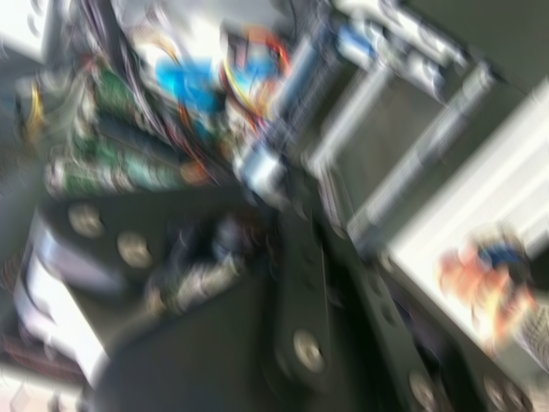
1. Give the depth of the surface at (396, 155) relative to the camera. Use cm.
23.9 centimetres, roughly.
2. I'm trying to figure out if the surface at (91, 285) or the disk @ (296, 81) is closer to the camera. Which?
Closer: the surface at (91, 285)
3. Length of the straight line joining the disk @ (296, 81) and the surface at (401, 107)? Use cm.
Straight line: 11.8 centimetres.
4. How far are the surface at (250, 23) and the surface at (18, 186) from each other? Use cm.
Just about 25.0 centimetres.
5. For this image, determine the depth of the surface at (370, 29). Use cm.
16.1 centimetres or so.
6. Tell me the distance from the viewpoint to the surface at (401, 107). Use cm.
Roughly 26.3 centimetres from the viewpoint.
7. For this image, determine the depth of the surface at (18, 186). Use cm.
About 29.7 centimetres from the camera.
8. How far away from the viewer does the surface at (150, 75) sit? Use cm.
The surface at (150, 75) sits about 32.2 centimetres away.
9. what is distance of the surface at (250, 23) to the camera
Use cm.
Roughly 30.1 centimetres.
